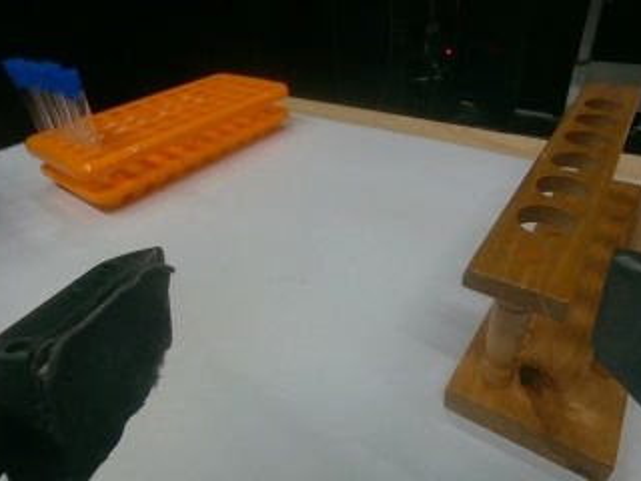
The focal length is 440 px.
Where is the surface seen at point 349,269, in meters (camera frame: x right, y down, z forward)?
(0.020, 0.019, 0.291)

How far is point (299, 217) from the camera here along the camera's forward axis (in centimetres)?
35.0

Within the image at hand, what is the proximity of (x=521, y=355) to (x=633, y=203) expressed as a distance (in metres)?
0.174

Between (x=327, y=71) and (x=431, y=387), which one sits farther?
(x=327, y=71)

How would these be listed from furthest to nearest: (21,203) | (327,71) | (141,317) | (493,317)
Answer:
(327,71) > (21,203) > (493,317) > (141,317)

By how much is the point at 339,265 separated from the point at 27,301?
21.2cm

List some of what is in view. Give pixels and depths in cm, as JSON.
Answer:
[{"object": "wooden rack", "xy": [561, 201], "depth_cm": 17.9}]

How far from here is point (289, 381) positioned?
22.3 cm

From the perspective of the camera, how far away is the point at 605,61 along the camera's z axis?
56.16 inches

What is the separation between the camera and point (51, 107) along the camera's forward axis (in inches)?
14.35

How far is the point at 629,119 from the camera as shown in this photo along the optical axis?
0.790ft

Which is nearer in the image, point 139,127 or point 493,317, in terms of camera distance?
point 493,317

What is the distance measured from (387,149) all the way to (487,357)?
0.960 feet

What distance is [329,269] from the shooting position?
11.53 inches

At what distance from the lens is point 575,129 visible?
234 mm

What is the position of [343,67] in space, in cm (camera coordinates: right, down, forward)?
(8.7, -63.3, 158.3)

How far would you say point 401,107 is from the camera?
5.435ft

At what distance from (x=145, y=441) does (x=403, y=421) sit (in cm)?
12.0
